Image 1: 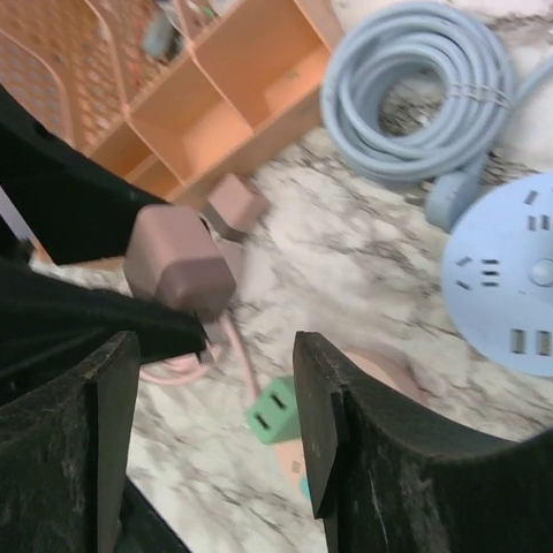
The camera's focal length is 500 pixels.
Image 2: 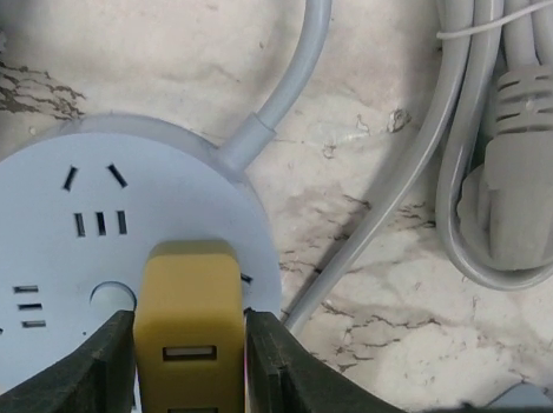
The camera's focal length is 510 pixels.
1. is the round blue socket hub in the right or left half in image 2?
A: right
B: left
B: left
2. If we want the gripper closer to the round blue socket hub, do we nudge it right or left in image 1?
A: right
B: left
A: right
